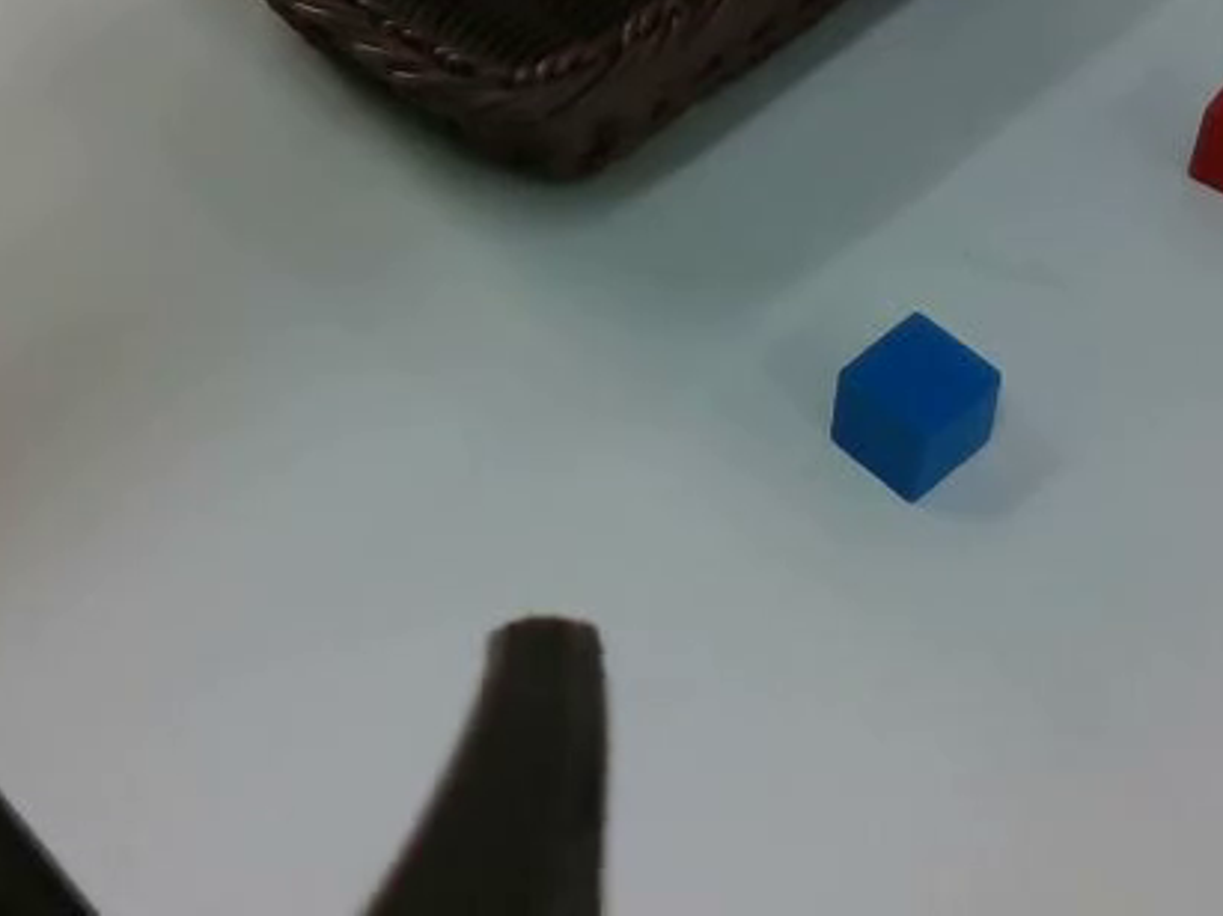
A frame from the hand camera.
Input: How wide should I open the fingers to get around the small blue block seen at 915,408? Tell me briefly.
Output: Something like 40 mm.
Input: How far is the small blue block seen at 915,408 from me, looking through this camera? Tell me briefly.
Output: Roughly 457 mm.
